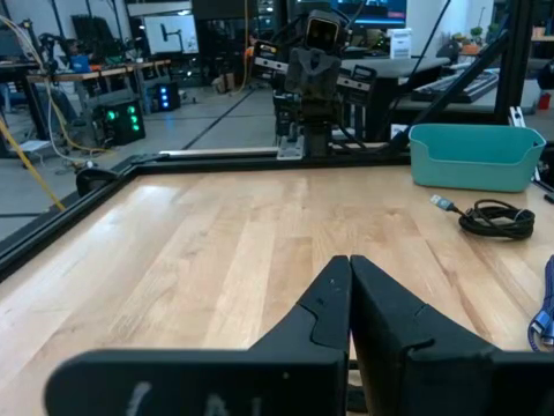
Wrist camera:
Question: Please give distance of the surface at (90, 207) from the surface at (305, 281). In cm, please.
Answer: around 39.7 cm

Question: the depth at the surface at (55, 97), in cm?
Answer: around 428.5 cm

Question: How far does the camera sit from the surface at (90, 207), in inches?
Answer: around 24.2 in

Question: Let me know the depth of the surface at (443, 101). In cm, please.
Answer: around 66.8 cm

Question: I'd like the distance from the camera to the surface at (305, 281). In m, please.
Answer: around 0.392 m

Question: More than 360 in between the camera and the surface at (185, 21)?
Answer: no

